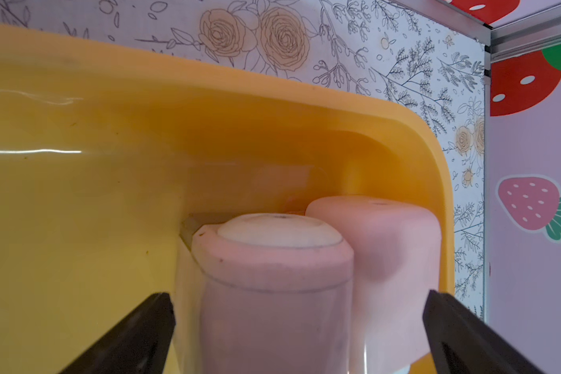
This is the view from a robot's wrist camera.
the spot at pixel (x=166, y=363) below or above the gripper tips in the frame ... Below.
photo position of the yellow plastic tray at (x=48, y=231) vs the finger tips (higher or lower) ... Higher.
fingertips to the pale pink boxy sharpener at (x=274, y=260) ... 27 mm.
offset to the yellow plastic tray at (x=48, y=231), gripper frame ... Left 110 mm / up 9 mm / forward 28 mm.
